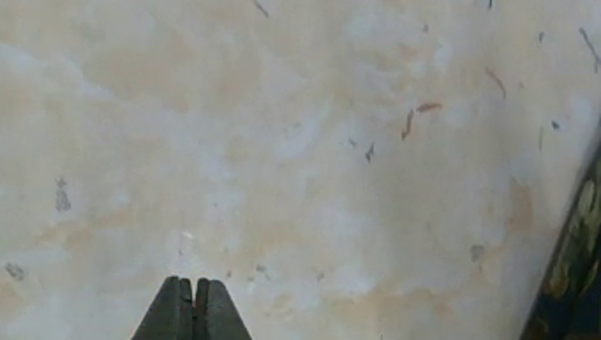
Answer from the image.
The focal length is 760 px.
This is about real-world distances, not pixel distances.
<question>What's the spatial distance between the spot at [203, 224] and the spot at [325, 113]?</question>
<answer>5.8 cm</answer>
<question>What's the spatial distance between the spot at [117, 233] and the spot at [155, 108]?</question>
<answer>4.0 cm</answer>
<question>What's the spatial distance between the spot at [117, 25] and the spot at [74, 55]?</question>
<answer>1.7 cm</answer>
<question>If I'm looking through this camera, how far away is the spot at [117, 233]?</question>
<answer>22.1 cm</answer>
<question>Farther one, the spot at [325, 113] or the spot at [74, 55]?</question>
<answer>The spot at [325, 113]</answer>
